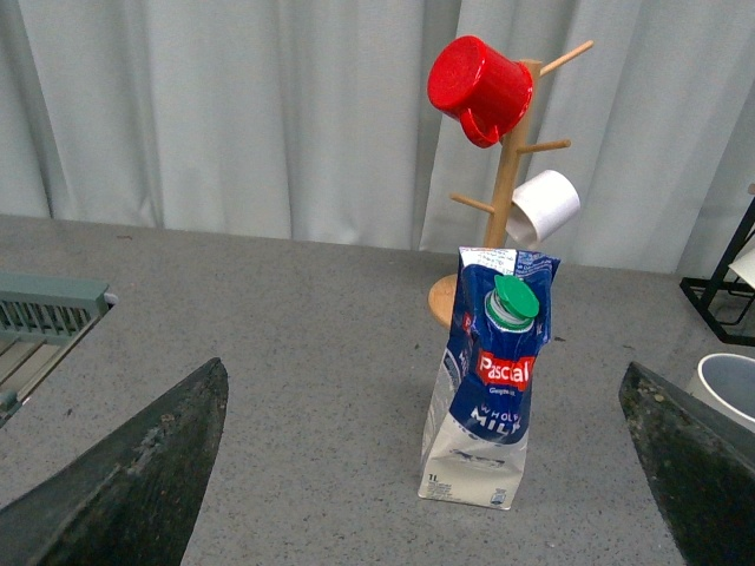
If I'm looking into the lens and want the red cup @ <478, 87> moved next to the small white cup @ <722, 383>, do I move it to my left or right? Left.
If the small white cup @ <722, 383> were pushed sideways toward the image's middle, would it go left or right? Left.
